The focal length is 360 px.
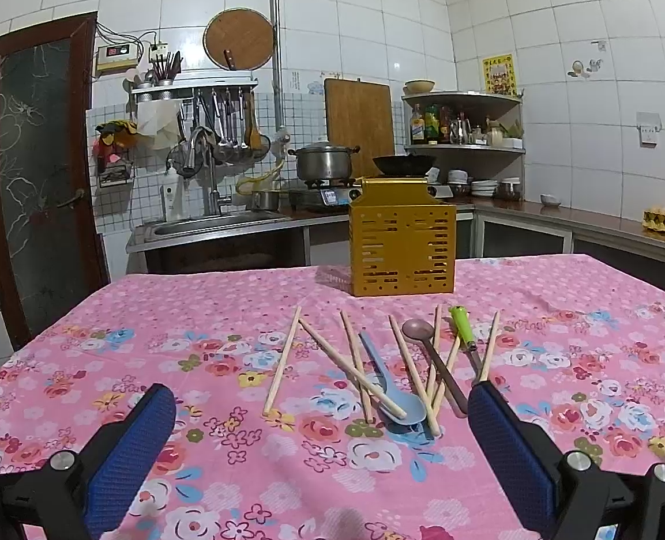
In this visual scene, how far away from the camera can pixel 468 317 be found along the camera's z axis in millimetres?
425

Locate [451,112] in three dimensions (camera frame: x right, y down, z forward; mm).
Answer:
(736, -979, 1967)

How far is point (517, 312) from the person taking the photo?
0.429 meters

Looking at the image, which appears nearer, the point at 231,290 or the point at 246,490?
the point at 246,490

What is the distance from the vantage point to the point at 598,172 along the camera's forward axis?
1486 millimetres

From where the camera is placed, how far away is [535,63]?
5.369 ft

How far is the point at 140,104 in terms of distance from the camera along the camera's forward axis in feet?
4.063

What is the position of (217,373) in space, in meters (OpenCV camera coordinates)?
(-0.110, 0.099, 0.319)

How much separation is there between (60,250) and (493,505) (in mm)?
1852

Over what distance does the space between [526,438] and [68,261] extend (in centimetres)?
186.0

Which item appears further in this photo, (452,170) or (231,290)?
(452,170)

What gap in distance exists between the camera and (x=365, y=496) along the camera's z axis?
0.587ft

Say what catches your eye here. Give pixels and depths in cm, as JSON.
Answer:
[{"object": "yellow slotted holder", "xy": [402, 244], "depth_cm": 50.1}, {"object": "pink floral tabletop", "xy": [228, 497], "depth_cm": 17.9}]

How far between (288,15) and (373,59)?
0.583 meters

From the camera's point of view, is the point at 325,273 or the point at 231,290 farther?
the point at 325,273

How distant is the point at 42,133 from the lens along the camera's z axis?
1171 millimetres

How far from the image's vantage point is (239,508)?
17.1 centimetres

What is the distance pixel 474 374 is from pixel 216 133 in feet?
4.867
